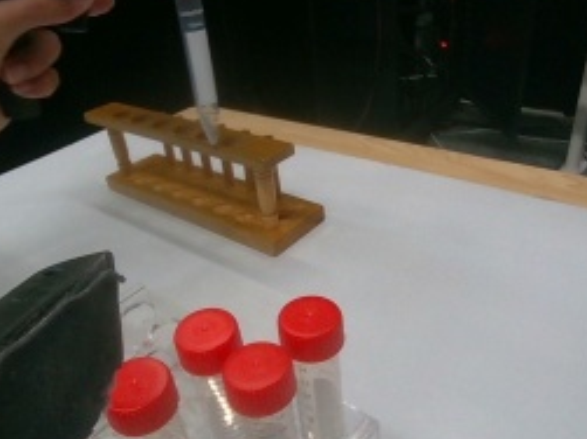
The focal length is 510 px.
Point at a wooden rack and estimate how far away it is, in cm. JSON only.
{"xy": [211, 183], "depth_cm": 49.7}
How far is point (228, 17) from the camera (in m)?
1.801
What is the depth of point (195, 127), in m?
0.437
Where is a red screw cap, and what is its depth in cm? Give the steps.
Position in the image: (309, 318)
Endpoints: (279, 329), (342, 329)
Size in the image = 342 - 279 = 63 px
Physical size ≈ 2.0 cm
Distance from the camera = focal length × physical size / size in the image = 510 × 2.0 / 63 = 16.2 cm
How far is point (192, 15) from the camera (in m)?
0.327
